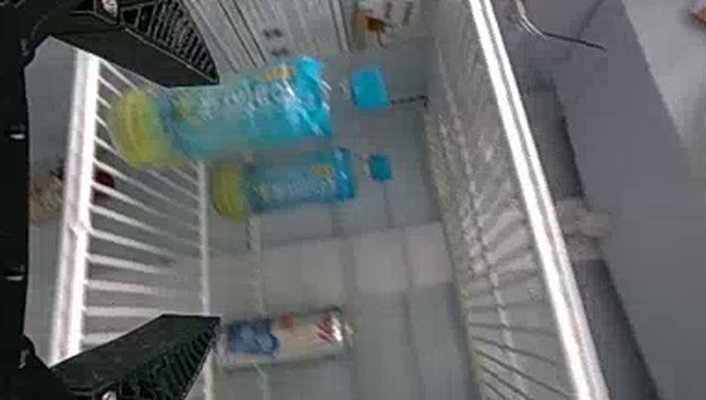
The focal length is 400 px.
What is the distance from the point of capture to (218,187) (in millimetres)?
455

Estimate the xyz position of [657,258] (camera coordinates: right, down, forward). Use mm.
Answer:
(326, 63, 418)

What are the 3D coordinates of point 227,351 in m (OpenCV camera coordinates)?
(-0.121, 0.146, 0.388)

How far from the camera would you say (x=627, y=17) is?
1.327 ft

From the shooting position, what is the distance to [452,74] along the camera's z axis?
39.1 cm

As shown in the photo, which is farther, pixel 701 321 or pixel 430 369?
pixel 430 369

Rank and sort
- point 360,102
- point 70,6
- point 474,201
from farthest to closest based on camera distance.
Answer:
point 474,201 > point 360,102 > point 70,6

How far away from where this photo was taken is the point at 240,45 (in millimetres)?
450

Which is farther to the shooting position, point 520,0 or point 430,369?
point 430,369

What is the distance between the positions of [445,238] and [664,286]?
24.9 cm

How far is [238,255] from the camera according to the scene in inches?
22.62

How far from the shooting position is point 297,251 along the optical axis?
578 millimetres

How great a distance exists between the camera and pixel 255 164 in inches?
18.23

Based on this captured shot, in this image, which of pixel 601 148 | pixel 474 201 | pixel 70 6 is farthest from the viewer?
pixel 601 148

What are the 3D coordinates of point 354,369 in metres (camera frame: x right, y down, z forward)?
(0.002, 0.228, 0.536)

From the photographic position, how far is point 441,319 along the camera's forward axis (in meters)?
0.538

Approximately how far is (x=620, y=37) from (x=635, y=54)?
1.27 inches

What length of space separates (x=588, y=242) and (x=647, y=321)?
11.5cm

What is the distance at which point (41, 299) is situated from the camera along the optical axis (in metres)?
0.580

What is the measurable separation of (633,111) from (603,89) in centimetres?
5.9

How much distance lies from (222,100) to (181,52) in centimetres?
14.9

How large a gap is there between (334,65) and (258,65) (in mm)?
92
